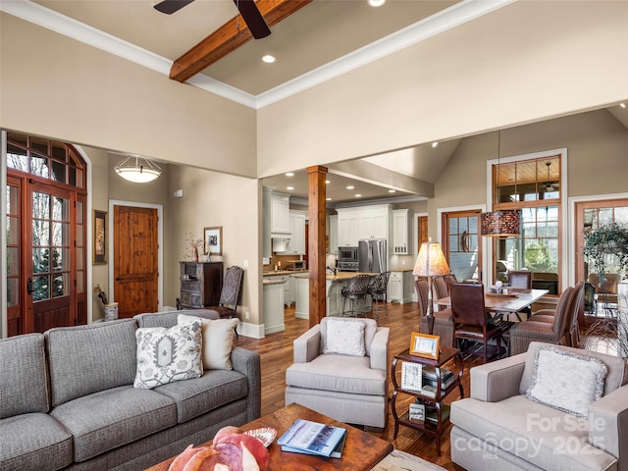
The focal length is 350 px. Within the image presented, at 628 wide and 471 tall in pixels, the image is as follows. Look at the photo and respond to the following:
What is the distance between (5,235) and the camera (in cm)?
328

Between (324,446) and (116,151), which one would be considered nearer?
(324,446)

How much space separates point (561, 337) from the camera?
12.3 ft

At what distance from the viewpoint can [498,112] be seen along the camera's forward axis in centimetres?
297

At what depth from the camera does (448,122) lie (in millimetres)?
3250

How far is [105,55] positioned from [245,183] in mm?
2364

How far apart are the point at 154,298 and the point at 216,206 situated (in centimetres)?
261

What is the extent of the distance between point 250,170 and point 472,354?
3913mm

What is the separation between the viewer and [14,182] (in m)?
4.01

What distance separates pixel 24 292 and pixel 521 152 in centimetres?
800

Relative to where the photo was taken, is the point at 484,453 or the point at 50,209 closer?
the point at 484,453

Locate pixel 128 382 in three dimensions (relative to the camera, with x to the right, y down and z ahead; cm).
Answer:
(-129, 102, 240)

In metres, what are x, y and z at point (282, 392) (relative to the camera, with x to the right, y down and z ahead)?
(-0.31, 1.52, 3.34)

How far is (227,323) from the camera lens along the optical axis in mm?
2773

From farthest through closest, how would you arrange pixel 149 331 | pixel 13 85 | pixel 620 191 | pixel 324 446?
pixel 620 191 > pixel 13 85 > pixel 149 331 > pixel 324 446

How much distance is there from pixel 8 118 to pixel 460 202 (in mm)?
7221

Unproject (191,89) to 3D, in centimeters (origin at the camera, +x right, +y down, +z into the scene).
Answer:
(-154, -184, 436)

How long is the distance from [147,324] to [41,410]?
79 cm

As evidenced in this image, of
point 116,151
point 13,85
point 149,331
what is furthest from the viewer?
point 116,151

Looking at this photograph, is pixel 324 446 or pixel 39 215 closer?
pixel 324 446

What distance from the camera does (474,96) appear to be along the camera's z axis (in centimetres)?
310

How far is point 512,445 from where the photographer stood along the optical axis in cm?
185

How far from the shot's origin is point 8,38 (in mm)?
2996
